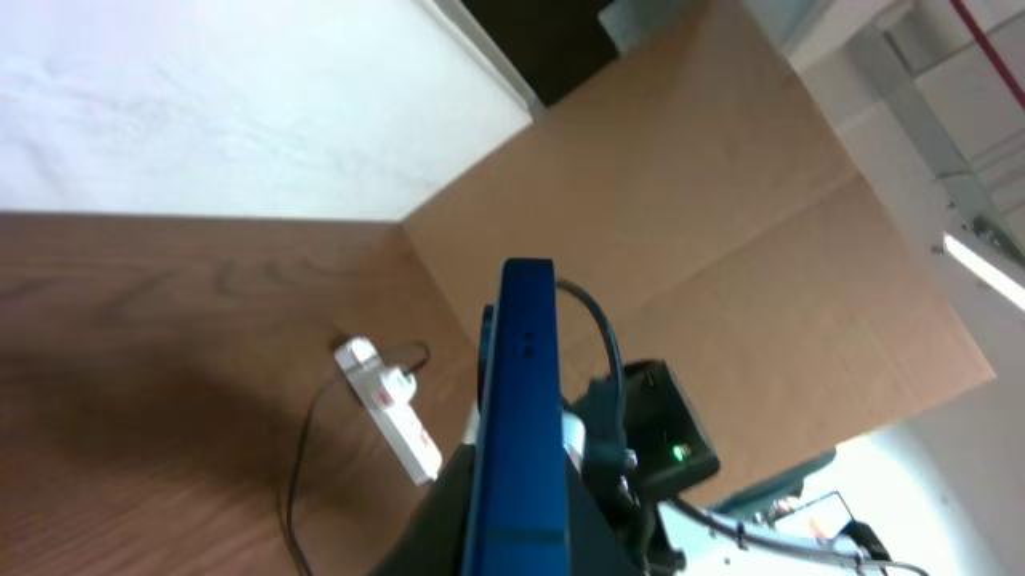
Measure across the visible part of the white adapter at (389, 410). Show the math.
True span ~ 6.0 cm
Edge pixels: (375, 420), (414, 395)
Span in the image = sqrt((414 - 375)**2 + (420 - 395)**2) = 46 px
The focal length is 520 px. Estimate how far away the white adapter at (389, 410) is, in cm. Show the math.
Depth = focal length * true span / span in the image = 520 * 6.0 / 46 = 67.8 cm
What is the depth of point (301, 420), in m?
0.58
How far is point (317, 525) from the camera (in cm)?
51.9
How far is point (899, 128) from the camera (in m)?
2.88
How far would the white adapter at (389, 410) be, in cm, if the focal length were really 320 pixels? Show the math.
Depth = focal length * true span / span in the image = 320 * 6.0 / 46 = 41.7 cm
